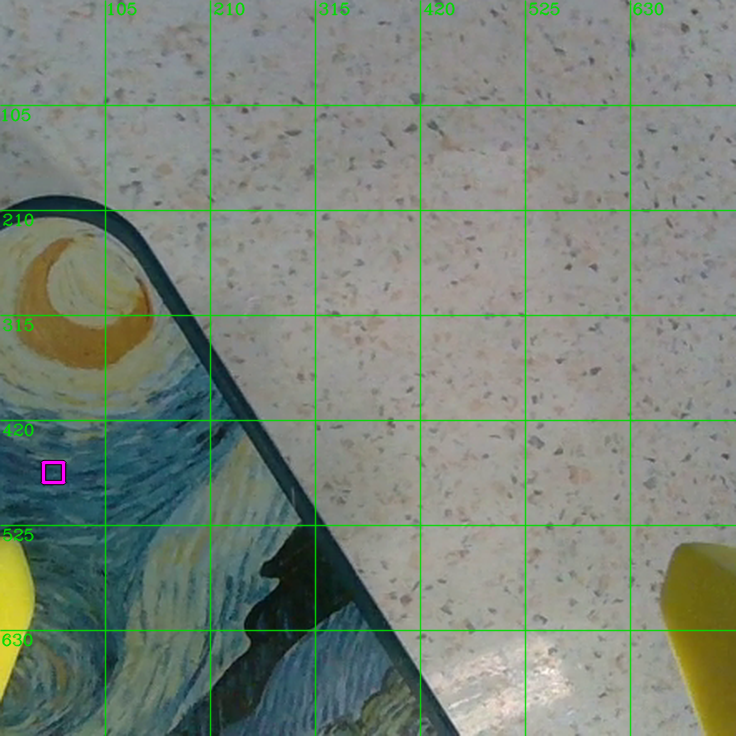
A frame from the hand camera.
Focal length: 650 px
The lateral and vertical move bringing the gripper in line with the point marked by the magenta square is 43 mm to the left and 11 mm up.
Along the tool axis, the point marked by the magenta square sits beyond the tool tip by 8 mm.
